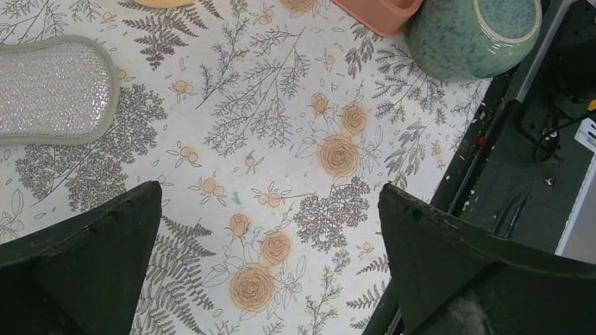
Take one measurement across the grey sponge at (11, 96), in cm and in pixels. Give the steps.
Actual size ≈ 8.0 cm
Edge pixels: (8, 46), (14, 143)
Apparent size = √((14 - 8)² + (143 - 46)²) = 97 px
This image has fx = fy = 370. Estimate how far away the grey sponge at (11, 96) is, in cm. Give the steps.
Distance = focal length × actual size / apparent size = 370 × 8.0 / 97 = 30.5 cm
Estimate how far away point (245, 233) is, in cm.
33.5
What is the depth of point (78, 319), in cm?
8.6
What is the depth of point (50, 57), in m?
0.303
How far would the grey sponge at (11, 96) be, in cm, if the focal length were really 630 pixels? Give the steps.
Distance = focal length × actual size / apparent size = 630 × 8.0 / 97 = 52.0 cm
